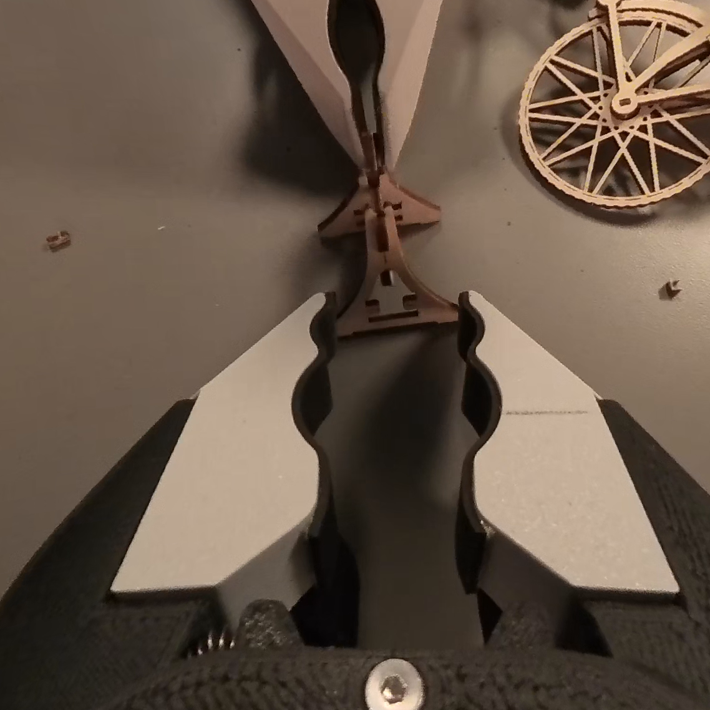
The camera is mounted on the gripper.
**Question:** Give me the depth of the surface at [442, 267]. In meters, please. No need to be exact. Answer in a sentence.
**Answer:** Along the camera's viewing axis, the surface at [442, 267] is 0.16m out.

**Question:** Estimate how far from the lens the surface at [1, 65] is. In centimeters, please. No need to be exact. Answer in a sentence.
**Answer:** The camera sees the surface at [1, 65] at a depth of 20cm.

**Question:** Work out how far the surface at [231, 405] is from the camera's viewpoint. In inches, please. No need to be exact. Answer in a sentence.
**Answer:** In this image, the depth of the surface at [231, 405] is roughly 4in.

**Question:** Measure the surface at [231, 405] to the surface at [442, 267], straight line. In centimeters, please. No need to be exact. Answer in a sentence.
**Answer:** In the real scene, the surface at [231, 405] and the surface at [442, 267] are separated by 9cm, point to point.

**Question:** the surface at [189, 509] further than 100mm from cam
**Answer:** No.

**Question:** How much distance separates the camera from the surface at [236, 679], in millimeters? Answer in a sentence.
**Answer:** The surface at [236, 679] sits 53mm from the camera.

